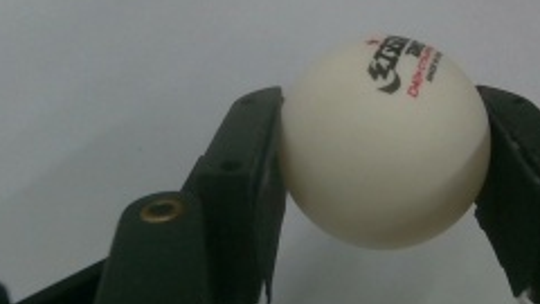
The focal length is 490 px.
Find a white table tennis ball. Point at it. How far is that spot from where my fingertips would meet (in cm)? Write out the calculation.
Where the fingertips would meet: at (375, 124), depth: about 11.2 cm
White table tennis ball: at (385, 124), depth: about 6.8 cm
Forward = object depth - fingertip depth = 6.8 - 11.2 = -4.4 cm
Right of the fingertips: about -0.3 cm
Down from the fingertips: about -0.3 cm
Total distance = sqrt(forward^2 + right^2 + down^2) = sqrt((-4.4)^2 + (-0.3)^2 + (-0.3)^2) = 4.4 cm
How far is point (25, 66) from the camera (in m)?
0.159
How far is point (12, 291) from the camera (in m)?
0.127
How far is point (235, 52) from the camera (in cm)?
17.8
